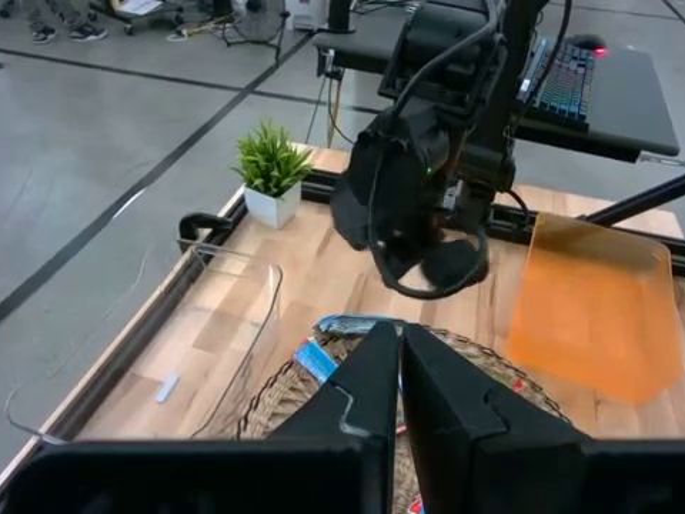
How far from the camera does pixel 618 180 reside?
2326mm

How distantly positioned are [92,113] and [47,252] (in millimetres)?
1270

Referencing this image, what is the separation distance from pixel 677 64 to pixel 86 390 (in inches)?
179.86

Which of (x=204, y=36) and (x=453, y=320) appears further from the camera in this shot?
(x=204, y=36)

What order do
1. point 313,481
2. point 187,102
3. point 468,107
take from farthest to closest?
point 187,102
point 468,107
point 313,481

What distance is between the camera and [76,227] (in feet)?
6.894

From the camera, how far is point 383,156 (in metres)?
0.335

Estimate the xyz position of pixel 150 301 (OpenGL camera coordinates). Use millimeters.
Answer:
(-245, -58, -598)

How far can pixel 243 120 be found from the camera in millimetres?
2850

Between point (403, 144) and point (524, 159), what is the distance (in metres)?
2.364

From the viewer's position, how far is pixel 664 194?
2.031 feet

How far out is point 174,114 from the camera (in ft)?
9.478

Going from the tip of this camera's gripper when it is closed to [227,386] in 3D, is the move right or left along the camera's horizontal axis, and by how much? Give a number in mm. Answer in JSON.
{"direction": "left", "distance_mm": 144}

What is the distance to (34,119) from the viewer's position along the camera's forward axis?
2801 millimetres

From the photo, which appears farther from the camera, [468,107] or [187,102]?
[187,102]

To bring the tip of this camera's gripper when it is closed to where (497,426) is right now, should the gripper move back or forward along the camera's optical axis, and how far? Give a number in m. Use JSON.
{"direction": "back", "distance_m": 0.049}

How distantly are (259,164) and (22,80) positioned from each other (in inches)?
134.35

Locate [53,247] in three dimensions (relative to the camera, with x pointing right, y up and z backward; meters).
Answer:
(-1.235, 0.040, -2.004)

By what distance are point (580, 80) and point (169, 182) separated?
195.3cm

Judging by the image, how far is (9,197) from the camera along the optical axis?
88.29 inches

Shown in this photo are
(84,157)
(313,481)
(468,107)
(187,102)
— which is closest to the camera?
(313,481)

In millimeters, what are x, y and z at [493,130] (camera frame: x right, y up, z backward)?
(210, 175, -636)

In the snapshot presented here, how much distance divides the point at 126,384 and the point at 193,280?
0.171 m

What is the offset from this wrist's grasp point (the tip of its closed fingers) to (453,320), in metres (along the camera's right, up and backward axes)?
(0.134, -0.065, -0.503)

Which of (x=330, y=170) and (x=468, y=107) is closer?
(x=468, y=107)

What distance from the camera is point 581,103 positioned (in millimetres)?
930

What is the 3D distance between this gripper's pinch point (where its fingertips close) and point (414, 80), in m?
0.278
